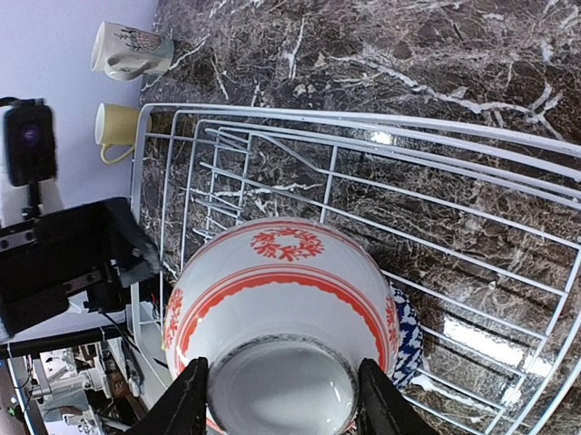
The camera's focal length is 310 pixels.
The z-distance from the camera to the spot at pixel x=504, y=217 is 17.1 centimetres.
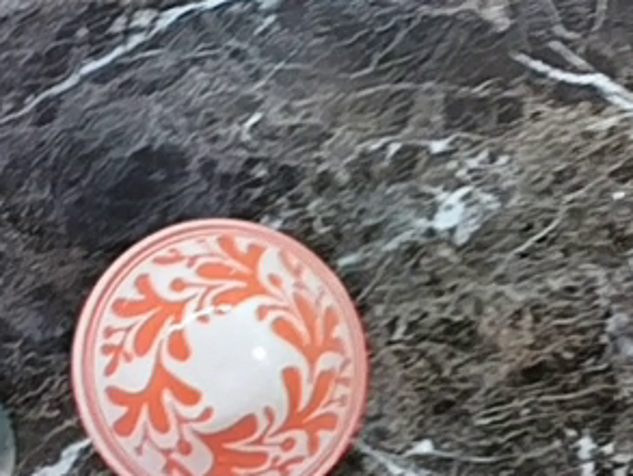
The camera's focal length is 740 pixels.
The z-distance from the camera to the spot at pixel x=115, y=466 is 26.9 centimetres.
